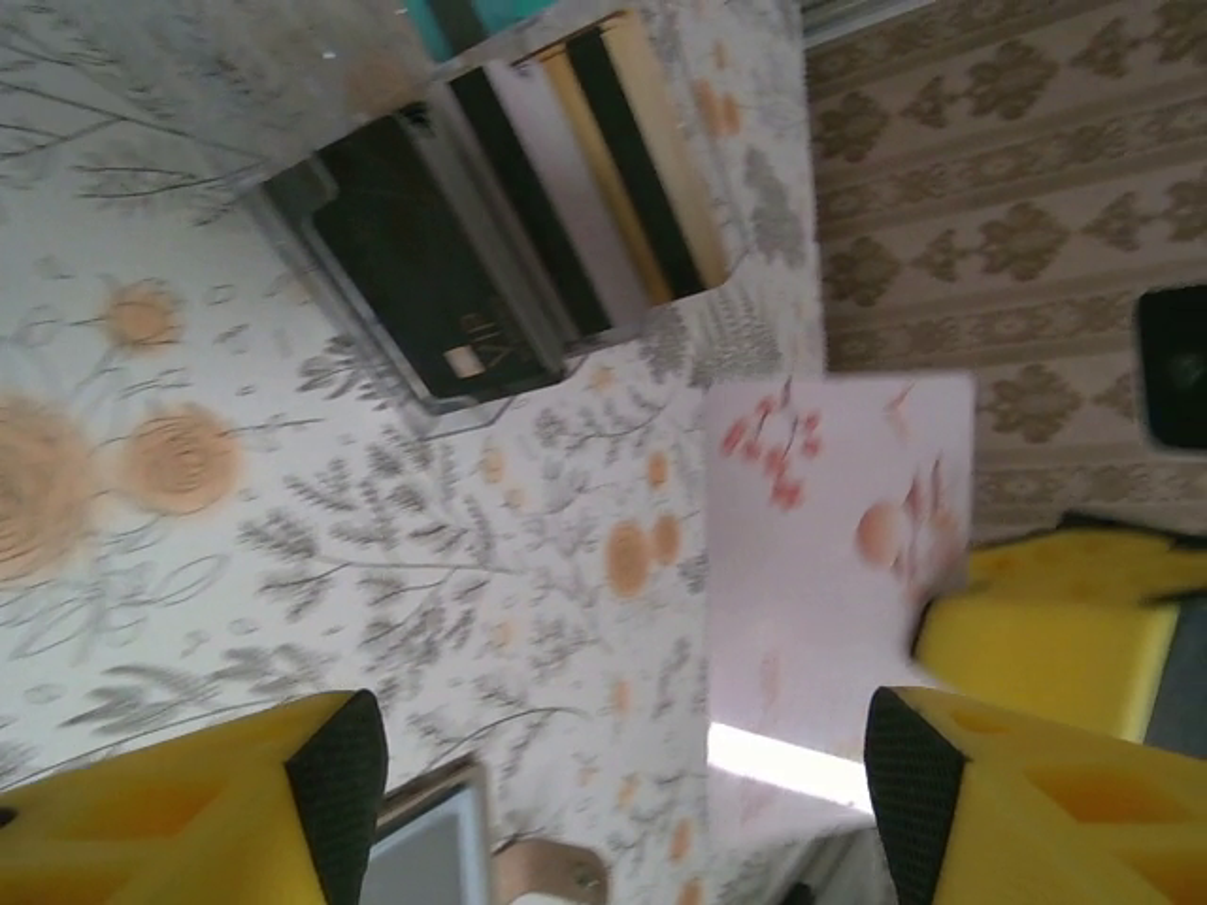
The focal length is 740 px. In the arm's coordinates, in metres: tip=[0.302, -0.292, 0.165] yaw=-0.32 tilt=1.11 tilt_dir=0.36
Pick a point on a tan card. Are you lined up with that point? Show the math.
Tan card: pixel (674, 170)
Going straight down, the gripper lands at: (99, 653)
Offset right in the picture ≈ 0.110 m
Offset up in the picture ≈ 0.143 m
Picture right, in the arm's axes = (cos(yaw), sin(yaw)) = (cos(-0.32), sin(-0.32)) = (0.949, -0.315)
Picture up, in the arm's axes = (-sin(yaw), cos(yaw)) = (0.315, 0.949)
Move = offset right × picture right + offset up × picture up = 0.110 × (0.949, -0.315) + 0.143 × (0.315, 0.949) = (0.149, 0.101) m
Goal = tip + move = (0.302, -0.292) + (0.149, 0.101) = (0.451, -0.191) m
Distance to move = √(0.149² + 0.101²) = 0.180 m
Lined up (within 0.02 m)? 0.180 ≥ 0.02, so no
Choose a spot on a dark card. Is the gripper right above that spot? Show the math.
Dark card: pixel (425, 264)
Going straight down, the gripper lands at: (99, 653)
Offset right in the picture ≈ 0.062 m
Offset up in the picture ≈ 0.109 m
Picture right, in the arm's axes = (cos(yaw), sin(yaw)) = (cos(-0.32), sin(-0.32)) = (0.949, -0.315)
Picture up, in the arm's axes = (-sin(yaw), cos(yaw)) = (0.315, 0.949)
Move = offset right × picture right + offset up × picture up = 0.062 × (0.949, -0.315) + 0.109 × (0.315, 0.949) = (0.093, 0.084) m
Goal = tip + move = (0.302, -0.292) + (0.093, 0.084) = (0.395, -0.208) m
Distance to move = √(0.093² + 0.084²) = 0.125 m
Lined up (within 0.02 m)? 0.125 ≥ 0.02, so no
